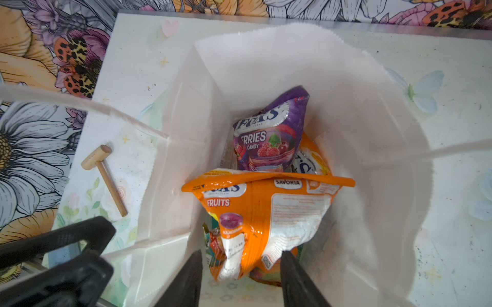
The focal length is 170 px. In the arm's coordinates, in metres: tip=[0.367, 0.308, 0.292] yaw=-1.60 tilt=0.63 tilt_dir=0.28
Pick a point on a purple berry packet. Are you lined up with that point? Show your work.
Purple berry packet: pixel (272, 133)
Going straight down, the gripper lands at: (249, 241)
Error right in the image: about 0.017 m
Error up in the image: about 0.092 m
Image right, in the arm's axes = (cos(yaw), sin(yaw)) = (cos(-1.60), sin(-1.60)) = (-0.029, -1.000)
Image up, in the arm's axes = (-sin(yaw), cos(yaw)) = (1.000, -0.029)
Move = error right * image right + error up * image up = 0.017 * (-0.029, -1.000) + 0.092 * (1.000, -0.029) = (0.092, -0.020) m
Goal = tip + move = (0.367, 0.308) + (0.092, -0.020) = (0.459, 0.288) m
Distance to move = sqrt(0.092^2 + (-0.020)^2) = 0.094 m
Lined up (within 0.02 m)? 0.094 >= 0.02, so no
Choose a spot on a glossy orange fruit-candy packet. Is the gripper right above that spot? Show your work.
Glossy orange fruit-candy packet: pixel (266, 207)
Going straight down, the gripper lands at: (249, 241)
Error right in the image: about 0.013 m
Error up in the image: about 0.023 m
Image right, in the arm's axes = (cos(yaw), sin(yaw)) = (cos(-1.60), sin(-1.60)) = (-0.029, -1.000)
Image up, in the arm's axes = (-sin(yaw), cos(yaw)) = (1.000, -0.029)
Move = error right * image right + error up * image up = 0.013 * (-0.029, -1.000) + 0.023 * (1.000, -0.029) = (0.023, -0.014) m
Goal = tip + move = (0.367, 0.308) + (0.023, -0.014) = (0.390, 0.294) m
Distance to move = sqrt(0.023^2 + (-0.014)^2) = 0.027 m
Lined up (within 0.02 m)? 0.027 >= 0.02, so no
